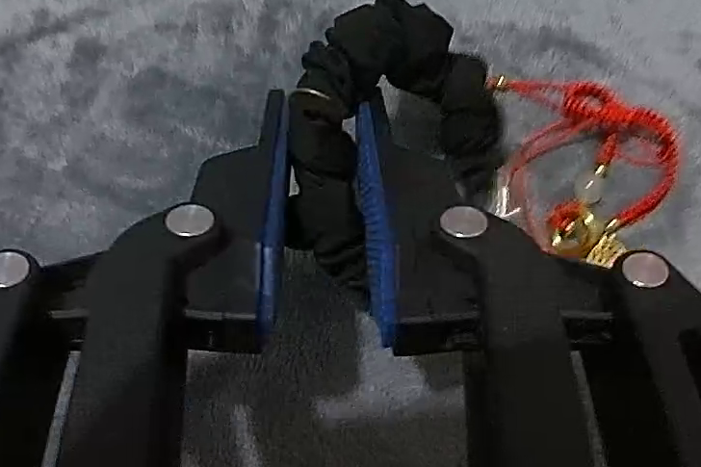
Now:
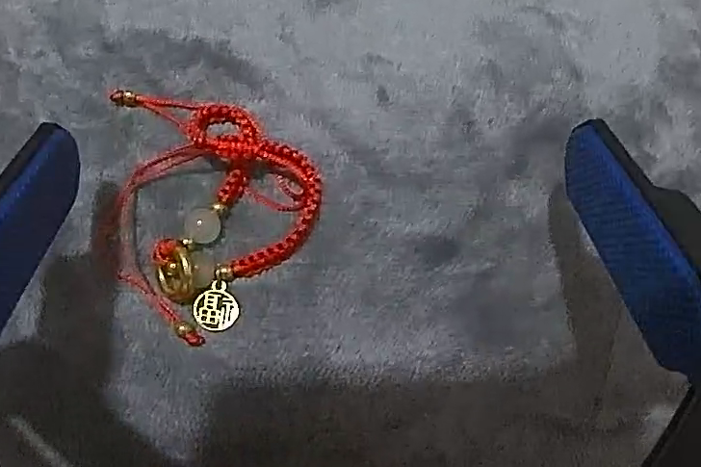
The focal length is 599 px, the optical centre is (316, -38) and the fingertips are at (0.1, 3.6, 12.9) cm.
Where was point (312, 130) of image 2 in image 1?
[658, 97]
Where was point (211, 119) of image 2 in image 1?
[578, 96]
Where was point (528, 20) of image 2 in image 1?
out of view
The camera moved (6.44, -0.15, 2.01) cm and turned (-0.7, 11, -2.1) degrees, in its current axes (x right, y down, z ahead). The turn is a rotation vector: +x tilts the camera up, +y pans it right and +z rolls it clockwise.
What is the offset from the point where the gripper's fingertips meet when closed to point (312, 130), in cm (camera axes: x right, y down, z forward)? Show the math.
In image 1: (658, 97)
Lens distortion: too large to triangulate
Estimated depth ≈ 13.8 cm
Right of the camera = (x - centre x) · depth / focal length = (312 - 316) · 13.8 / 599 = -0.1 cm
Down from the camera = (y - centre y) · depth / focal length = (130 - (-38)) · 13.8 / 599 = 3.9 cm
From the fingertips = (right, down, depth) - fingertips = (-0.1, 3.9, 13.8) - (0.1, 3.6, 12.9) = (-0.2, 0.3, 0.9) cm
Between the fingers? maybe
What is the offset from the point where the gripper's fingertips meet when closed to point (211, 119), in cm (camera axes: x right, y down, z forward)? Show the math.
In image 1: (578, 96)
Lens distortion: too large to triangulate
Estimated depth ≈ 13.8 cm
Right of the camera ≈ -2.5 cm
Down from the camera ≈ 3.8 cm
From the fingertips = (right, down, depth) - fingertips = (-2.5, 3.8, 13.8) - (0.1, 3.6, 12.9) = (-2.6, 0.2, 0.9) cm
Between the fingers? maybe
